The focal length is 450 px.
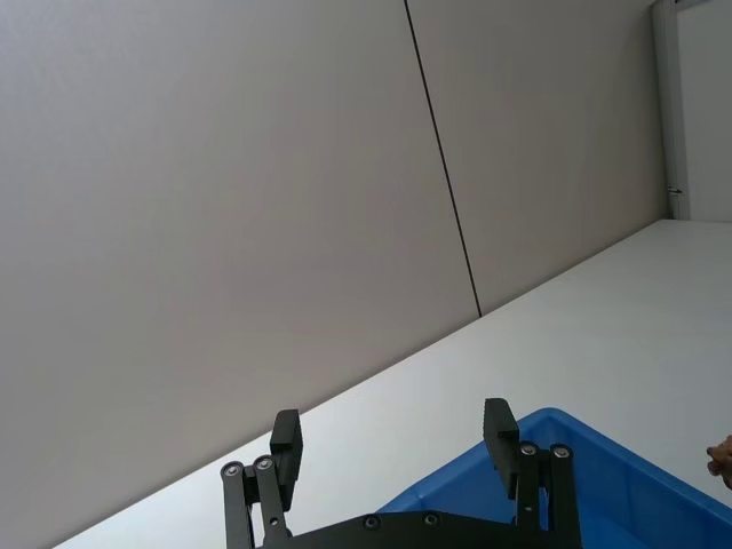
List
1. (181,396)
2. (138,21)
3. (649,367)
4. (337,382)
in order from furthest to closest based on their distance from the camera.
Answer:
1. (337,382)
2. (181,396)
3. (649,367)
4. (138,21)

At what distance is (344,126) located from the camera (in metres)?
0.527

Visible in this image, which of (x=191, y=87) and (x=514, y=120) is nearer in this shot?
(x=191, y=87)

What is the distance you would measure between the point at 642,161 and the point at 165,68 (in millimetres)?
743

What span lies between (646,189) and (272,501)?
0.850 m

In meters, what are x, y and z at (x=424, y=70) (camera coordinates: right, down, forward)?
(0.071, -0.247, 0.562)

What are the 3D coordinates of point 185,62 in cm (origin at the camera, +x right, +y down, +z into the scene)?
(-18.1, -20.4, 44.4)

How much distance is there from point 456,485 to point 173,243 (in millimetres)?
352

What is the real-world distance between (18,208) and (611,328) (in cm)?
63.2

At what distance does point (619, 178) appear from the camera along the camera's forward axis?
0.747m

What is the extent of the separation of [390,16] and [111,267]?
41.9cm

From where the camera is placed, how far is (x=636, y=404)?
40.7 centimetres

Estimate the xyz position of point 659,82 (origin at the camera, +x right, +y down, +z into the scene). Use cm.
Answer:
(48.2, -30.6, 73.8)

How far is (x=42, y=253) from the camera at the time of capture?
414 millimetres

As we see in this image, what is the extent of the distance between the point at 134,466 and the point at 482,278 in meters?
0.490

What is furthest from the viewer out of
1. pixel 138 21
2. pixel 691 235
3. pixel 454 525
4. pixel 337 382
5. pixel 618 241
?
pixel 618 241

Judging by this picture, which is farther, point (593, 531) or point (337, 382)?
point (337, 382)

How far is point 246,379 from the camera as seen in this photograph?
51.6cm

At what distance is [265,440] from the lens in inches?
20.04

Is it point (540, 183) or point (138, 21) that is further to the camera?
point (540, 183)

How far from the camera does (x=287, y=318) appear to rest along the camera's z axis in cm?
52.9

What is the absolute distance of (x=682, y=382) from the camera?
0.418 m

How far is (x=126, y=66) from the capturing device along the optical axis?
422 millimetres
